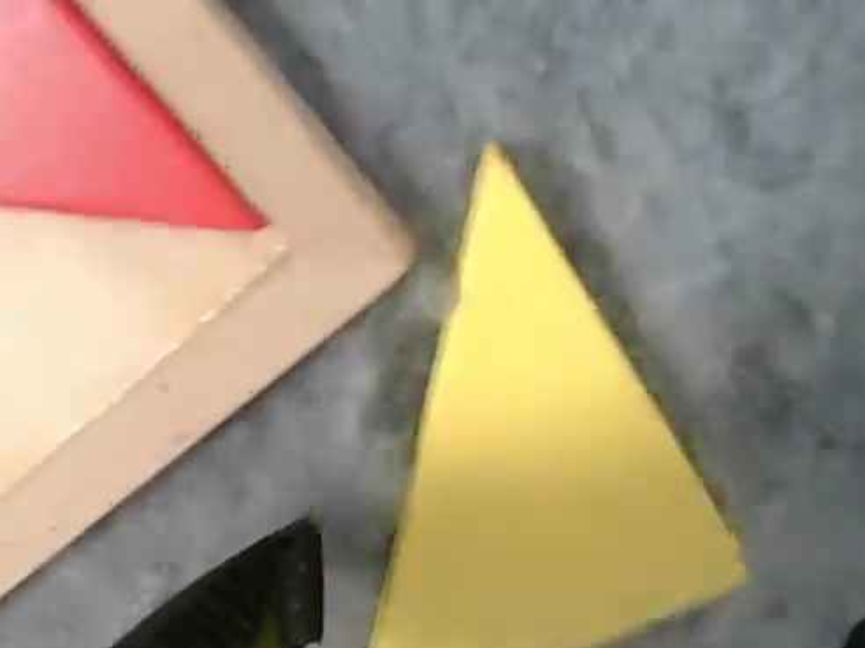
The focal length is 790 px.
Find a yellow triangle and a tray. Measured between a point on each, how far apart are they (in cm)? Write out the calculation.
Yellow triangle: pixel (542, 510), depth ≈ 10.6 cm
Tray: pixel (155, 422), depth ≈ 10.0 cm
Gap across the image ≈ 5.1 cm
Depth gap = 10.6 - 10.0 = 0.6 cm
Straight-line distance = sqrt(gap across the image^2 + depth gap^2) = sqrt(5.1^2 + 0.6^2) = 5.1 cm
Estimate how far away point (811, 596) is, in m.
0.119
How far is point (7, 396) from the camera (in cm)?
10.8
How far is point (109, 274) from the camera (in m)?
0.100
